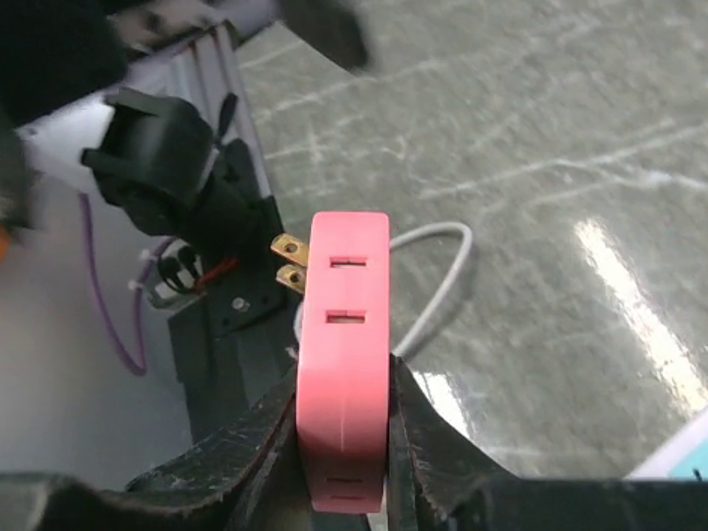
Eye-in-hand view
Camera distance of the spot at pixel <114, 80>?
7.3 inches
Okay, how far behind the spot at pixel <384, 286> does the spot at pixel <671, 394> sit?
8.3 inches
I'd like to know the distance between the spot at pixel <118, 414> and the spot at pixel <202, 57>.
16.1 inches
Compute the depth of the spot at pixel <202, 57> in camera coordinates.
27.2 inches
